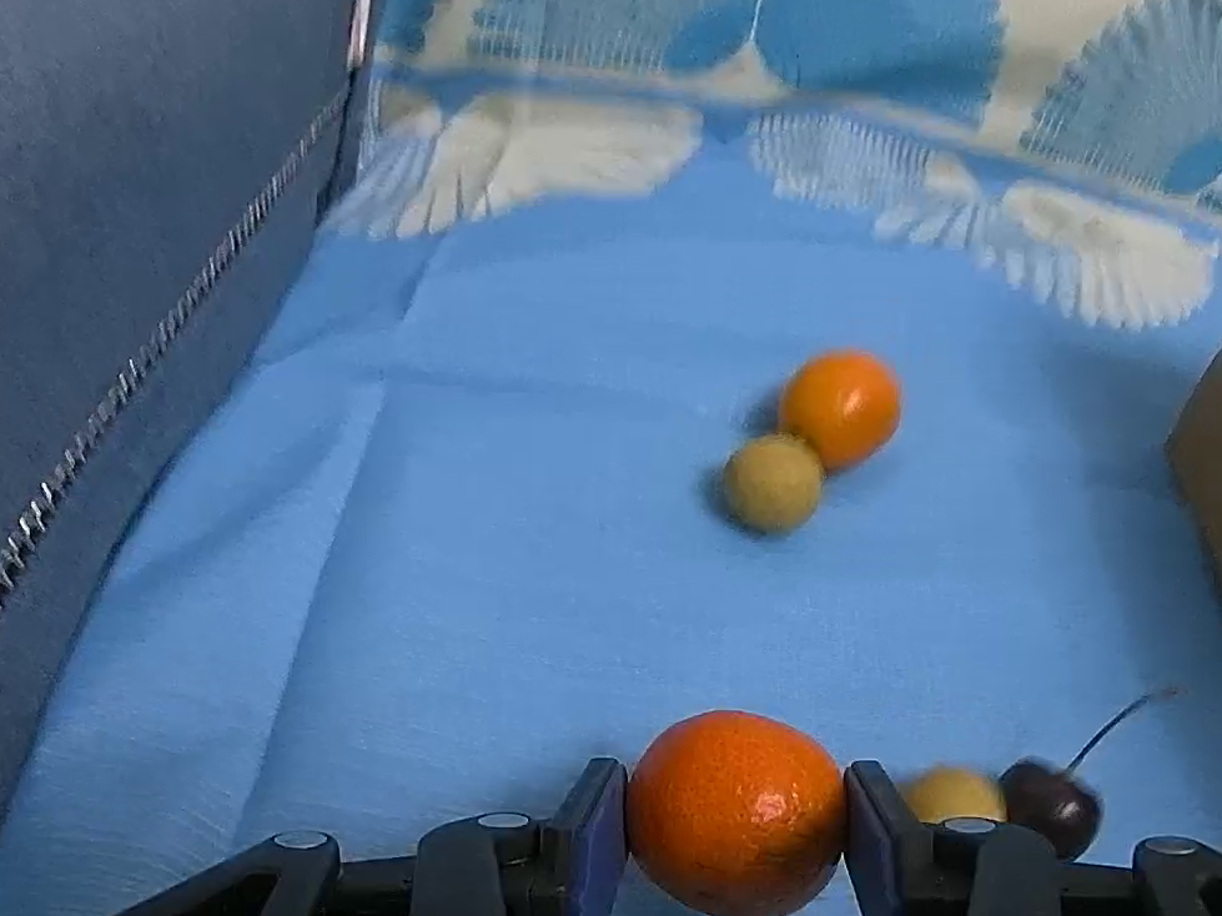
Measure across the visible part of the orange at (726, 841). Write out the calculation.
True size ≈ 3.2 cm
Edges: (703, 911), (767, 719)
Size in pixels = √((767 - 703)² + (911 - 719)²) = 202 px
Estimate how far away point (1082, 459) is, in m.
0.325
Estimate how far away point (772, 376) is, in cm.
31.5
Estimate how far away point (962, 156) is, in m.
0.476
